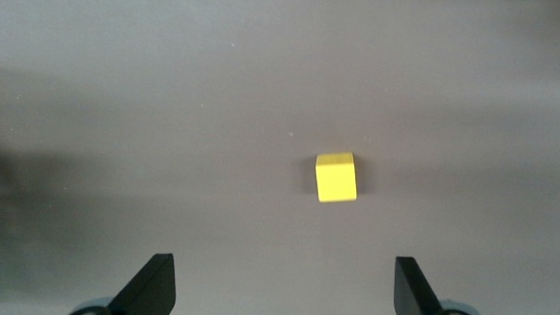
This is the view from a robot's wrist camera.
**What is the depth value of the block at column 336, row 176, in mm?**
480 mm.

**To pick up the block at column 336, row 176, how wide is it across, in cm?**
5.2 cm.

